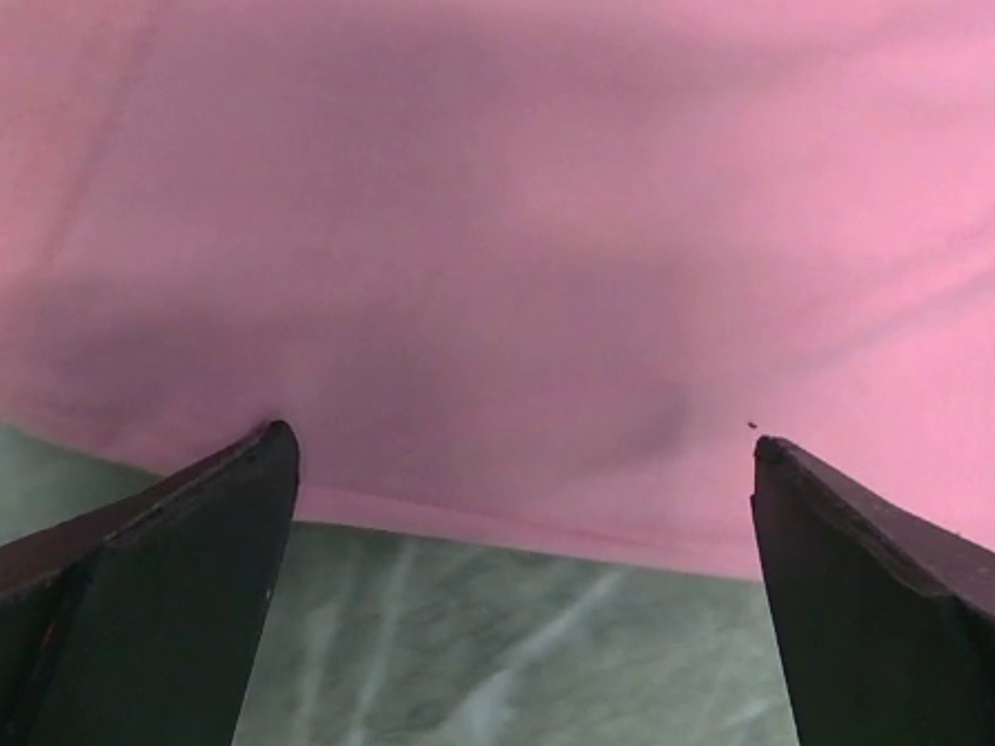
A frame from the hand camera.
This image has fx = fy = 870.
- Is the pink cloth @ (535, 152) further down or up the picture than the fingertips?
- Up
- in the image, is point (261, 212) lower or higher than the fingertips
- Higher
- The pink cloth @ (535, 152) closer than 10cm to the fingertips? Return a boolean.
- True
